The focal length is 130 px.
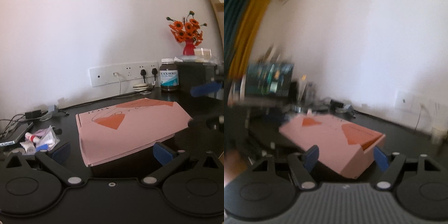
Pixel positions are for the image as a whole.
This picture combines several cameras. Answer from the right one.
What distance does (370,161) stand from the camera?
22.1cm

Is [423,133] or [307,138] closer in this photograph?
[307,138]

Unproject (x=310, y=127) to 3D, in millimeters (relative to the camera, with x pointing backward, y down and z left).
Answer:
(-244, 29, 51)

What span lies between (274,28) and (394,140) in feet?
5.14

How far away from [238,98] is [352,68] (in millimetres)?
802

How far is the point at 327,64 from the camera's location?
0.80 meters

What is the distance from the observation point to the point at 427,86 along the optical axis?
46.9cm

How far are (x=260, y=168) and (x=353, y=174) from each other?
0.15 meters

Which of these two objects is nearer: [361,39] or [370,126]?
[370,126]

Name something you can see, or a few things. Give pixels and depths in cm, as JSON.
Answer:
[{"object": "blurred colourful box", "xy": [269, 80], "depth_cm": 73.4}]

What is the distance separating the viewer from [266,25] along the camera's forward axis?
1110 millimetres

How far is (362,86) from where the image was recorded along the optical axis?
67.5 cm

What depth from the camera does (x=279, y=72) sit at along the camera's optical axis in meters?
0.74

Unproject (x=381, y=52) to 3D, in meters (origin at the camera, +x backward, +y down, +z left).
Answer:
(-0.584, -0.312, -0.231)

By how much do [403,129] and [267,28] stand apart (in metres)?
1.67

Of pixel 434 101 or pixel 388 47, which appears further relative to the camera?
pixel 388 47

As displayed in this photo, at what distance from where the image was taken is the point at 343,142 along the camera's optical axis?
19.6 cm

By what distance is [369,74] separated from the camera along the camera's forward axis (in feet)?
2.10
